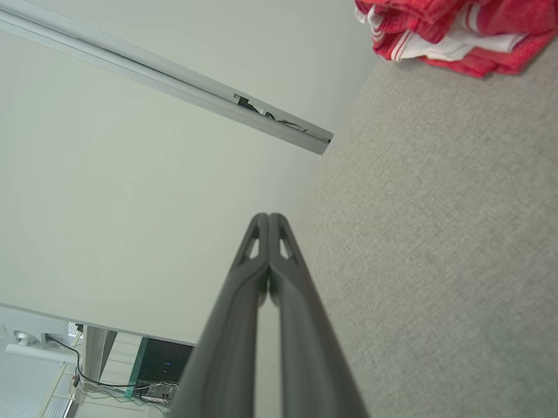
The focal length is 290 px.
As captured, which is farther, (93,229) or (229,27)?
(93,229)

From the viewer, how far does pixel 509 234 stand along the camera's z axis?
0.146 meters

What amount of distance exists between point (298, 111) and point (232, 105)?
0.155 m

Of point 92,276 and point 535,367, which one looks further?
point 92,276

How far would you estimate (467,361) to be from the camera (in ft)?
0.480

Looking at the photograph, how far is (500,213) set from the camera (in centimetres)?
15.2

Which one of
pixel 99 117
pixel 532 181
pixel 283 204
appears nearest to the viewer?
pixel 532 181

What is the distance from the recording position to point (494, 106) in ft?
0.569

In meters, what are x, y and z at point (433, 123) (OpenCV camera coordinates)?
(0.117, -0.065, 0.216)

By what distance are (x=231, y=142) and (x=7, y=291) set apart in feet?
3.297

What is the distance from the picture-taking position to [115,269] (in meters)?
0.943

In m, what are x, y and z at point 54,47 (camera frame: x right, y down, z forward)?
(-0.469, -0.339, 0.564)

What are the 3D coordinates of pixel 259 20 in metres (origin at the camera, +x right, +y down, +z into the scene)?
(-0.039, -0.377, 0.556)

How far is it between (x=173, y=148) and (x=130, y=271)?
0.500 m

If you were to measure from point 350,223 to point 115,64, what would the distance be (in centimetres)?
61.4

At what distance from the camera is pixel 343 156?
349 millimetres

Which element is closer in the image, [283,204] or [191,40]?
[191,40]

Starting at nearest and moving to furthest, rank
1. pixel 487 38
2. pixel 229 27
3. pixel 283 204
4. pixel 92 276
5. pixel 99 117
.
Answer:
1. pixel 487 38
2. pixel 229 27
3. pixel 99 117
4. pixel 283 204
5. pixel 92 276

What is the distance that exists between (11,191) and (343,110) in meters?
0.916

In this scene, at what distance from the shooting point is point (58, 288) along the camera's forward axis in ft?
3.212

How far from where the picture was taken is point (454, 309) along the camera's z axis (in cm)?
16.0

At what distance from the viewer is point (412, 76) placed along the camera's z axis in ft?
0.863

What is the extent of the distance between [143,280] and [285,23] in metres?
0.892
